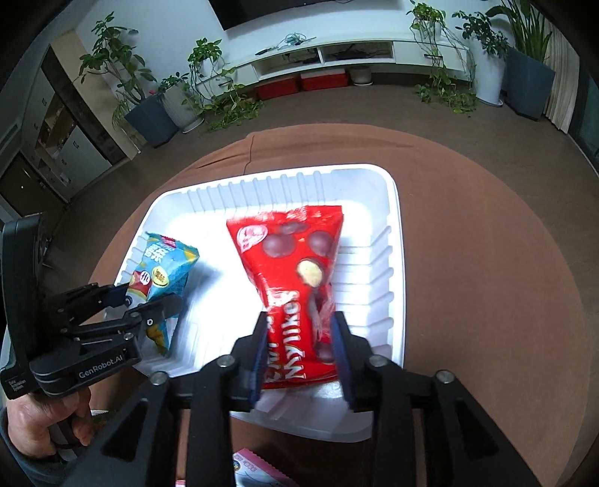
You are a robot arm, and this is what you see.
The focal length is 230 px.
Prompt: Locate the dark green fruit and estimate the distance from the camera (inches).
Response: Not in frame

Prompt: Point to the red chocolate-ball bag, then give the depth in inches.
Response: <292, 262>, 4.8 inches

